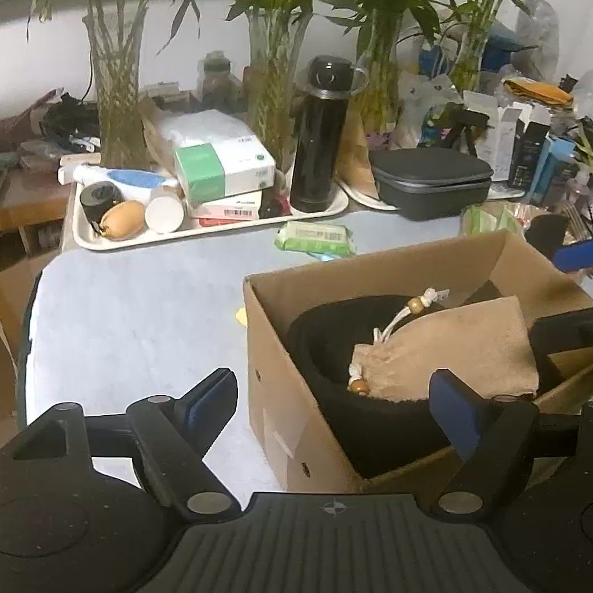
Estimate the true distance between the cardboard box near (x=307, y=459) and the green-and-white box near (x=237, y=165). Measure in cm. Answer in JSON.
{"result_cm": 45.2}
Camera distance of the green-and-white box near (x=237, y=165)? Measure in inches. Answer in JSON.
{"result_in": 22.6}
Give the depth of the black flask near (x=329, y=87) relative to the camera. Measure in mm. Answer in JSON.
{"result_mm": 540}
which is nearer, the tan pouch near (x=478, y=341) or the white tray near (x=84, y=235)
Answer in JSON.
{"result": "tan pouch"}
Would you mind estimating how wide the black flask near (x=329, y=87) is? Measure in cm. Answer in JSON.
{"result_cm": 5.9}
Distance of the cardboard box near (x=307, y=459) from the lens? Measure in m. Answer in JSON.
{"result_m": 0.226}
